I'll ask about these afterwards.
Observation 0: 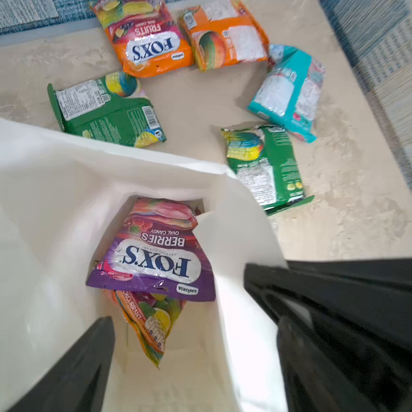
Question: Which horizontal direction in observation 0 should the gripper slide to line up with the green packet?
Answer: left

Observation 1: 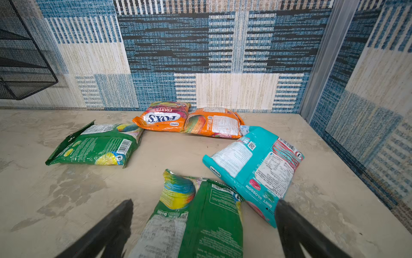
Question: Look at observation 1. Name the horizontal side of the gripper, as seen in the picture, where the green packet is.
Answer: left

